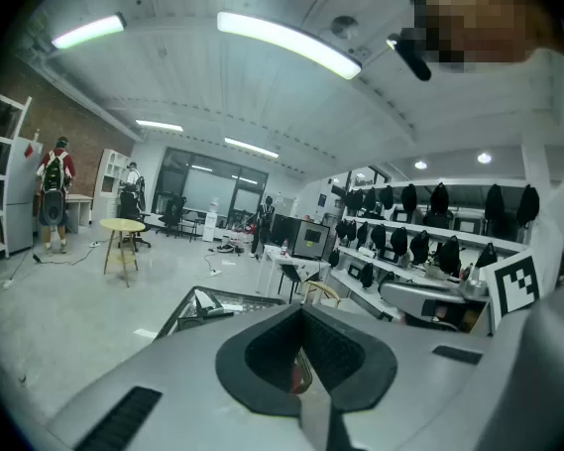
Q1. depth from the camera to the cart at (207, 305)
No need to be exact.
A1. Estimated at 61 cm.

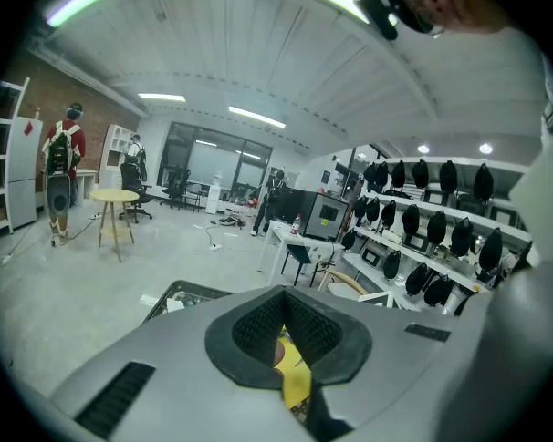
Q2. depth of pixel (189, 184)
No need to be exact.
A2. Estimated at 370 cm.

